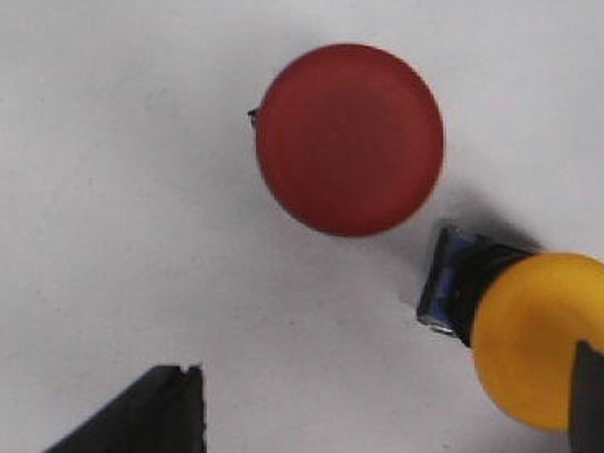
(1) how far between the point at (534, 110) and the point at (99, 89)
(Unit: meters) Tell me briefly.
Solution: ~0.126 m
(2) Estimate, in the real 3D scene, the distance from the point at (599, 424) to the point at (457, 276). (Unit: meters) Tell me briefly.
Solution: Somewhere around 0.105 m.
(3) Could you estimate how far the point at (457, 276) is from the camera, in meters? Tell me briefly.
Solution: Estimated at 0.213 m.
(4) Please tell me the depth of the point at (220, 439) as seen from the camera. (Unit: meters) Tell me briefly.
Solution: 0.245 m, roughly.
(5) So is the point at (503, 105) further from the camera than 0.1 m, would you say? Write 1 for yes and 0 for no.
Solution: 1
